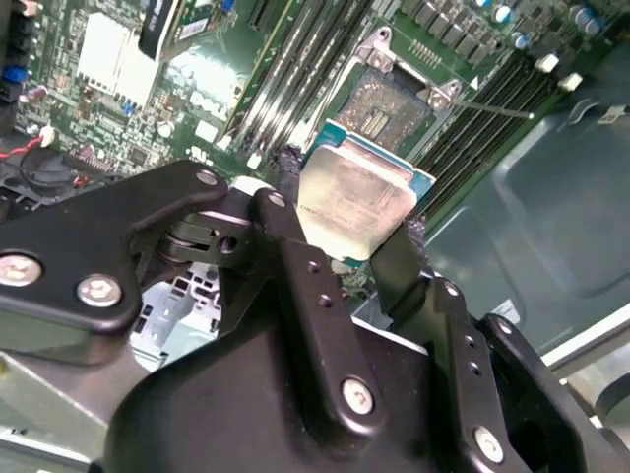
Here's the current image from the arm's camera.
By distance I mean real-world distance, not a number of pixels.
Operator: How far does the spot at <534, 344> sit from the spot at <491, 457>?
Robot: About 5.6 inches
Operator: distance camera the spot at <511, 176>
Robot: About 10.4 inches
Operator: What distance separates the spot at <491, 457> from the camera?
Robot: About 2.5 inches
Operator: In this picture, how far from the camera is the spot at <534, 344>?
Robot: About 7.3 inches
Operator: Depth of the spot at <374, 363> from the viewer?
Robot: About 3.2 inches
